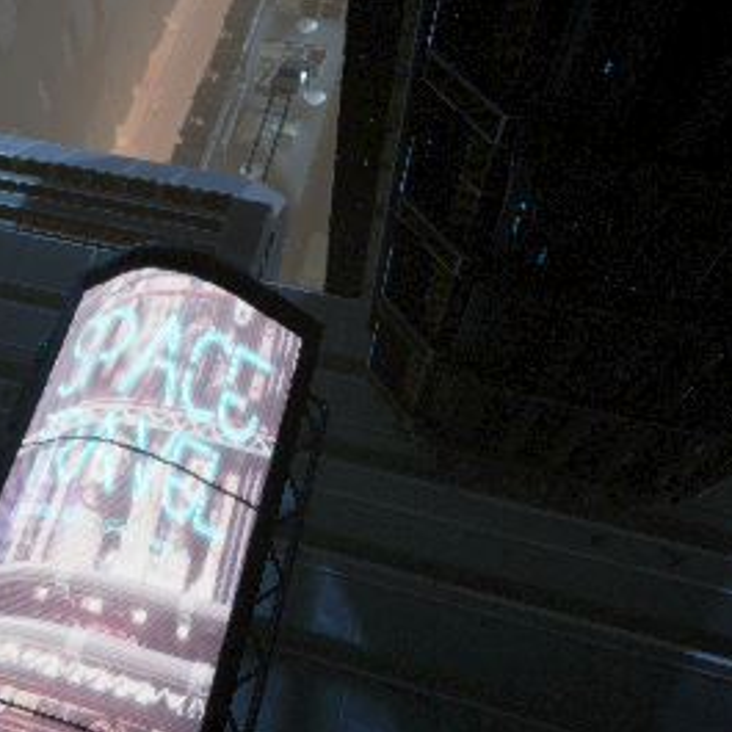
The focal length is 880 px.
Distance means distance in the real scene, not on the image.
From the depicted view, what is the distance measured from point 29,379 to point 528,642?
5.47m

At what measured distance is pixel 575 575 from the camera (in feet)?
28.7

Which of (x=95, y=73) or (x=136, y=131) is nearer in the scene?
(x=95, y=73)

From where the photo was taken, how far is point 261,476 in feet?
29.0

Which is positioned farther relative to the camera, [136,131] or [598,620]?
[136,131]

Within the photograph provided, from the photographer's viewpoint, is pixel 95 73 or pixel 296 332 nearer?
pixel 296 332

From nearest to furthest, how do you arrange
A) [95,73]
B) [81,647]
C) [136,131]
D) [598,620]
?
[81,647] → [598,620] → [95,73] → [136,131]

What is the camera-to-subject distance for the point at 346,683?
8298 mm

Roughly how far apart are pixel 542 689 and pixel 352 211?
182 inches

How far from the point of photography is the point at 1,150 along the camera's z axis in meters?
11.1

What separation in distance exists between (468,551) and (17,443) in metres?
4.41

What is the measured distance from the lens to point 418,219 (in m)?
6.21

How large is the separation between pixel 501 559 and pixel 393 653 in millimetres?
1344

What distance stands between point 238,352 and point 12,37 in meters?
28.7

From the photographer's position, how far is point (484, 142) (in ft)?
17.2

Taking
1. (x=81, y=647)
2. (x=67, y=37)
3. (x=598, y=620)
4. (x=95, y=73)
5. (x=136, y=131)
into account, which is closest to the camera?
(x=81, y=647)

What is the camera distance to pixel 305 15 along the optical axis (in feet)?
90.9

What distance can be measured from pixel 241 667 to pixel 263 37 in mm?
22920

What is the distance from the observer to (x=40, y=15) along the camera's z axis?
111ft

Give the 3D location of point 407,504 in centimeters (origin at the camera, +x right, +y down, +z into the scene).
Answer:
(32, 130, 888)

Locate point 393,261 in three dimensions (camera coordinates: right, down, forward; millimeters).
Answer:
(185, -902, 7556)

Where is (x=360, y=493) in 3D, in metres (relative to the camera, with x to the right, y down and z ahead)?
(-0.12, 1.21, 8.88)

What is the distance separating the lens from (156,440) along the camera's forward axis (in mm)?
8902
